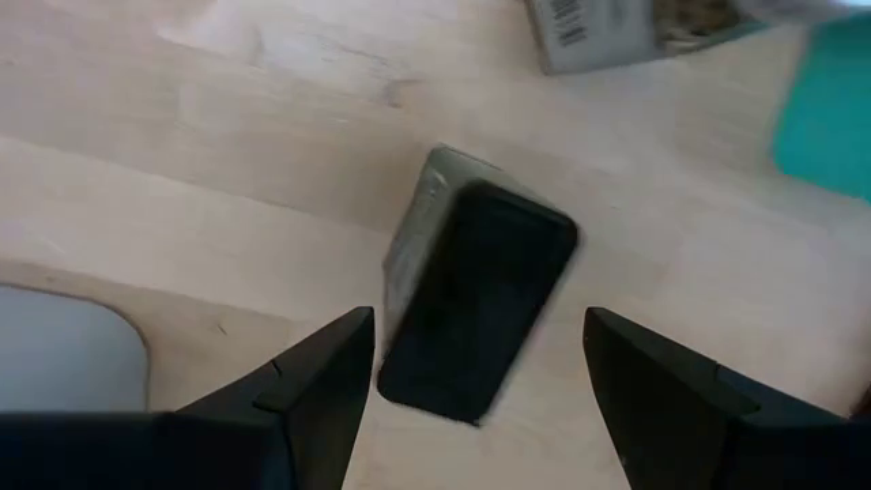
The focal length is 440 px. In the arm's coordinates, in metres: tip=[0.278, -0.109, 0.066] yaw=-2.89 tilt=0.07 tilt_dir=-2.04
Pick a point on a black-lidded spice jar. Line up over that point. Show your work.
Black-lidded spice jar: at (475, 302)
Going straight down, the gripper lands at: (480, 321)
Offset right in the image ≈ -0.003 m
Offset up in the image ≈ 0.009 m
Image right, in the arm's axes = (cos(yaw), sin(yaw)) = (cos(-2.89), sin(-2.89)) = (-0.969, -0.249)
Image up, in the arm's axes = (-sin(yaw), cos(yaw)) = (0.249, -0.969)
Move = offset right × image right + offset up × image up = -0.003 × (-0.969, -0.249) + 0.009 × (0.249, -0.969) = (0.005, -0.008) m
New position = tip + move = (0.278, -0.109) + (0.005, -0.008) = (0.283, -0.117) m
Length of the move = √(0.005² + (-0.008)²) = 0.009 m
Lined up to begin with (within 0.02 m)? 0.009 < 0.02, so yes
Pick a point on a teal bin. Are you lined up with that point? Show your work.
Teal bin: at (832, 110)
Going straight down, the gripper lands at: (480, 321)
Offset right in the image ≈ 0.135 m
Offset up in the image ≈ 0.050 m
Image right, in the arm's axes = (cos(yaw), sin(yaw)) = (cos(-2.89), sin(-2.89)) = (-0.969, -0.249)
Image up, in the arm's axes = (-sin(yaw), cos(yaw)) = (0.249, -0.969)
Move = offset right × image right + offset up × image up = 0.135 × (-0.969, -0.249) + 0.050 × (0.249, -0.969) = (-0.118, -0.082) m
New position = tip + move = (0.278, -0.109) + (-0.118, -0.082) = (0.160, -0.191) m
Length of the move = √((-0.118)² + (-0.082)²) = 0.144 m
Lined up (within 0.02 m)? 0.144 ≥ 0.02, so no
